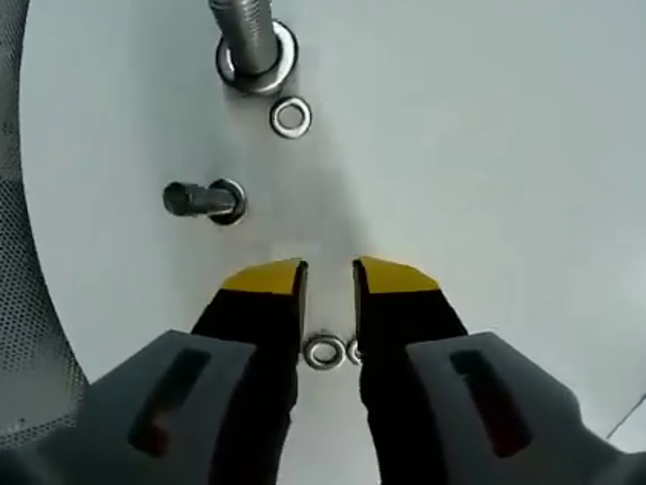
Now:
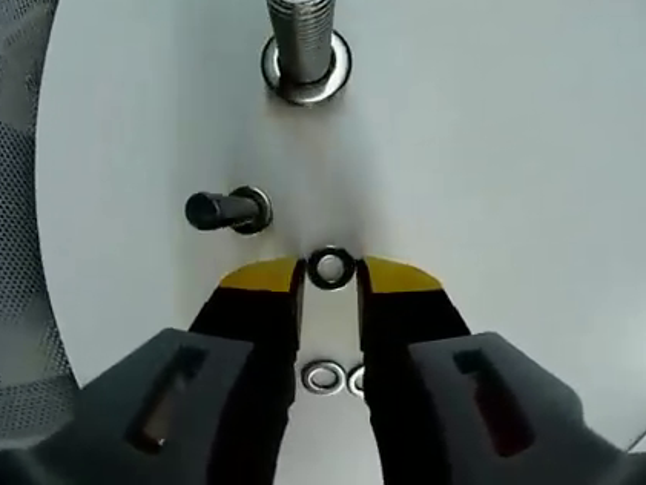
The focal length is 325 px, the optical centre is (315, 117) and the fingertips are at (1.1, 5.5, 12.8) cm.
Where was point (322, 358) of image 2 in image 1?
[322, 332]
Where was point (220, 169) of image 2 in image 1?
[194, 164]
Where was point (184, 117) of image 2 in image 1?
[154, 122]
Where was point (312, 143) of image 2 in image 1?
[273, 130]
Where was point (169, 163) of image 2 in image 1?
[145, 163]
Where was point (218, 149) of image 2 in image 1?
[189, 147]
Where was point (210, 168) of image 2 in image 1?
[183, 163]
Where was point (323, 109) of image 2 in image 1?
[279, 97]
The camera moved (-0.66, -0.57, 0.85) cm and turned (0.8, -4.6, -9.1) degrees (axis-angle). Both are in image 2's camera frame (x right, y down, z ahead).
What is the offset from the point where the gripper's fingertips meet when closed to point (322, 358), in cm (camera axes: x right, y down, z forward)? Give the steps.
Match in image 1: (322, 332)
Lens distortion: too large to triangulate
Depth by eye ≈ 11.3 cm
Right of the camera ≈ 0.3 cm
Down from the camera ≈ 10.5 cm
From the fingertips = (right, down, depth) - fingertips = (0.3, 10.5, 11.3) - (1.1, 5.5, 12.8) = (-0.8, 5.0, -1.5) cm
Would the fingertips close on that exact spot? no
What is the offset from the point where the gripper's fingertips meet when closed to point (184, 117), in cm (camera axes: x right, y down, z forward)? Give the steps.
Match in image 1: (154, 122)
Lens distortion: too large to triangulate
Depth by eye ≈ 14.3 cm
Right of the camera ≈ -6.1 cm
Down from the camera ≈ 0.0 cm
From the fingertips = (right, down, depth) - fingertips = (-6.1, 0.0, 14.3) - (1.1, 5.5, 12.8) = (-7.2, -5.5, 1.5) cm
Would the fingertips close on that exact spot? no
